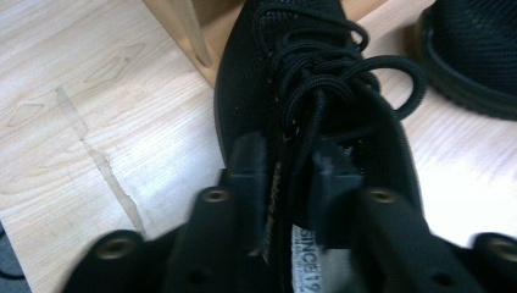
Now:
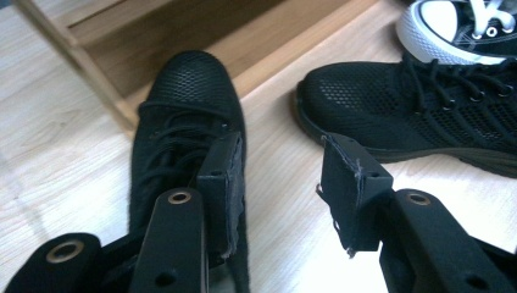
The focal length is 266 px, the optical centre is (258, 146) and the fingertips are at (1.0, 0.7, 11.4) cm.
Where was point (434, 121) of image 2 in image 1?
out of view
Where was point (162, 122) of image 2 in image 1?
[278, 40]
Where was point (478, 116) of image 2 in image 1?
out of view
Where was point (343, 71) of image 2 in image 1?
out of view
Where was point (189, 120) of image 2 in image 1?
[313, 39]
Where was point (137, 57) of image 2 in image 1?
out of view
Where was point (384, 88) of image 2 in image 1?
out of view
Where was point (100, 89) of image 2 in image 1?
[168, 20]
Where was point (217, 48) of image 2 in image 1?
out of view
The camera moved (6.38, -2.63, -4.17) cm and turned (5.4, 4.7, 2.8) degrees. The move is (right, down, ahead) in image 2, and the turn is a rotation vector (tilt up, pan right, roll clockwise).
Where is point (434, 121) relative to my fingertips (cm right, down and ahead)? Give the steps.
Same point in image 1: out of view, so can't triangulate
Depth by eye ≈ 21.2 cm
Right of the camera ≈ 14.2 cm
Down from the camera ≈ -2.0 cm
From the fingertips = (right, down, depth) - fingertips = (14.2, -2.0, 21.2) - (1.0, 0.7, 11.4) = (13.2, -2.7, 9.8) cm
Would closing now pinch that exact spot? no
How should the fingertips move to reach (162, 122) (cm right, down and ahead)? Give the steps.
Same point in image 1: (278, 40)
Lens distortion: small
With the camera's turn undone = (278, 40) rotated by (-5.4, -4.7, -2.8) degrees = (251, 68)
Disparity in x = 251 - 162 = 89 px
Pixels from centre = 251 - 258 = -7 px
Depth = (focal length * move right - pixels from centre * move ahead) / disparity = (266 * 6.38 - (-7) * (-4.17)) / 89 = (1697.08 - 29.19) / 89 = 1667.89 / 89 = 18.7 cm
Right of the camera = (x - centre x) * depth / focal length = (162 - 258) * 18.7 / 266 = -6.7 cm
Down from the camera = (y - centre y) * depth / focal length = (122 - 146) * 18.7 / 266 = -1.7 cm
From the fingertips = (right, down, depth) - fingertips = (-6.7, -1.7, 18.7) - (1.0, 0.7, 11.4) = (-7.7, -2.4, 7.3) cm
Would closing now pinch that exact spot? no
